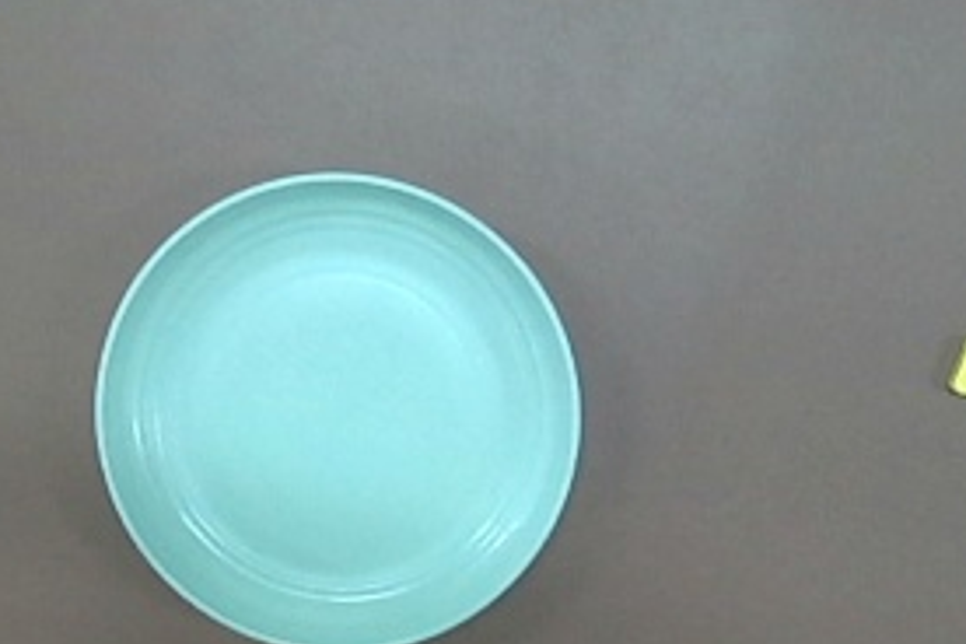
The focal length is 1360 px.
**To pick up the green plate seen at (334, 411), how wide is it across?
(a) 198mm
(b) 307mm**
a

